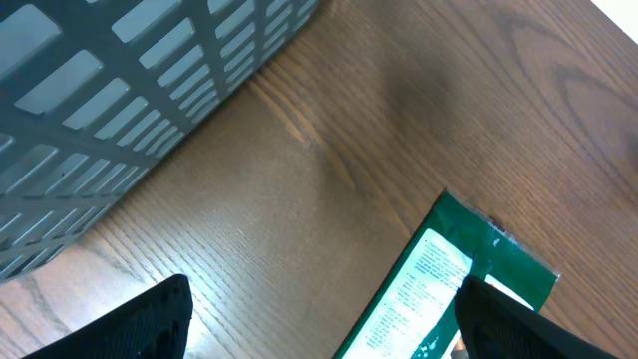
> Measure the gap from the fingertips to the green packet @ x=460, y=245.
9.7 in.
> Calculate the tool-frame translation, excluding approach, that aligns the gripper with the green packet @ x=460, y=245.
5.1 in to the right; 4.6 in down.
